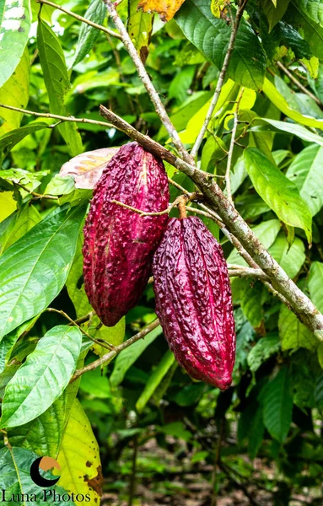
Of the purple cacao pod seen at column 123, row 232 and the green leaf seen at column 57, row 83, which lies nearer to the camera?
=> The purple cacao pod
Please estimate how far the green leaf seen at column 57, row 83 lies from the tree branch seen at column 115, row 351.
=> 36.2 cm
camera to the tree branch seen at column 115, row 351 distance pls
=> 97.1 cm
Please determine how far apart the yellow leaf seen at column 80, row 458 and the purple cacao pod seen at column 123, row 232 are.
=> 29.5 cm
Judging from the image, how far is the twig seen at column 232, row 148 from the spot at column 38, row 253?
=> 25.5 cm
